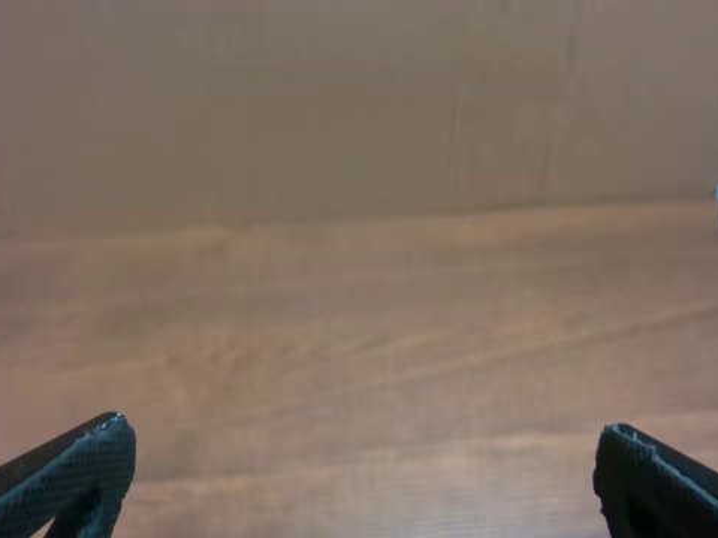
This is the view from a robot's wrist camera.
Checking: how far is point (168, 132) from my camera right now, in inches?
21.8 inches

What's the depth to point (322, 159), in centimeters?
60.0 centimeters

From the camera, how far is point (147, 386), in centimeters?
37.3 centimeters

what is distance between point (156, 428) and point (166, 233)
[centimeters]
31.6 centimeters

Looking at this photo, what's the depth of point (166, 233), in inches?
23.6 inches

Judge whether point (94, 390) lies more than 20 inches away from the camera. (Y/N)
N

